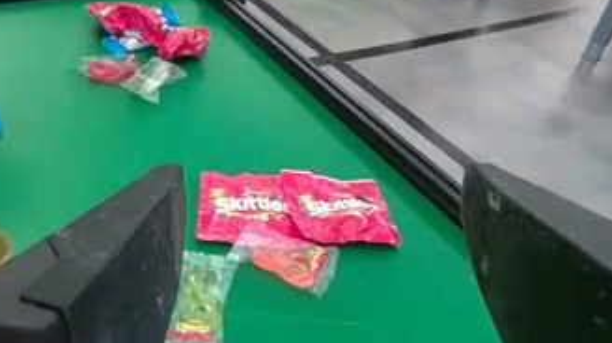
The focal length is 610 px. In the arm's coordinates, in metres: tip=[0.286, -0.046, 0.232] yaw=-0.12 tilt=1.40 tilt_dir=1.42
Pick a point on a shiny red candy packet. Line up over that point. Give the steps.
Shiny red candy packet: pixel (336, 207)
Where the gripper would land: below the image
Offset right in the image ≈ 0.075 m
Offset up in the image ≈ 0.266 m
Image right, in the arm's axes = (cos(yaw), sin(yaw)) = (cos(-0.12), sin(-0.12)) = (0.993, -0.120)
Image up, in the arm's axes = (-sin(yaw), cos(yaw)) = (0.120, 0.993)
Move = offset right × image right + offset up × image up = 0.075 × (0.993, -0.120) + 0.266 × (0.120, 0.993) = (0.106, 0.255) m
New position = tip + move = (0.286, -0.046) + (0.106, 0.255) = (0.392, 0.209) m
Length of the move = √(0.106² + 0.255²) = 0.276 m
Lined up before moving (within 0.02 m)? 0.276 ≥ 0.02, so no
